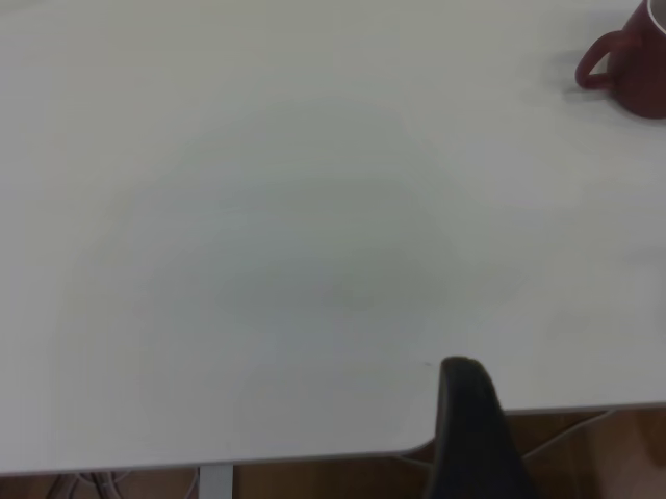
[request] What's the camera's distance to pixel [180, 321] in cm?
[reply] 45.3
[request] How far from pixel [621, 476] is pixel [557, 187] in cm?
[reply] 69.2
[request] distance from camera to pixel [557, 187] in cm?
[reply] 50.2
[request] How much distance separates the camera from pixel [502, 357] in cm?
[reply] 44.6
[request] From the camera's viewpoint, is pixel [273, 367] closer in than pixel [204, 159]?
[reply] Yep
